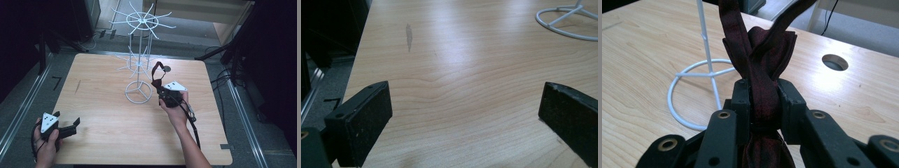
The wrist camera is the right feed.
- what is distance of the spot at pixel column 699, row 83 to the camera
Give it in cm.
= 24.4
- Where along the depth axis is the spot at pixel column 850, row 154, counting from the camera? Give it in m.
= 0.050
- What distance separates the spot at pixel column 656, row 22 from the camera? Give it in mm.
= 364
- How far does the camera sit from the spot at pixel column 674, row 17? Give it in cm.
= 38.5
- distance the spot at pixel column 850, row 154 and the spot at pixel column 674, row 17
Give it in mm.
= 447
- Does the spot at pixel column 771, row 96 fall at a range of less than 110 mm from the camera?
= Yes
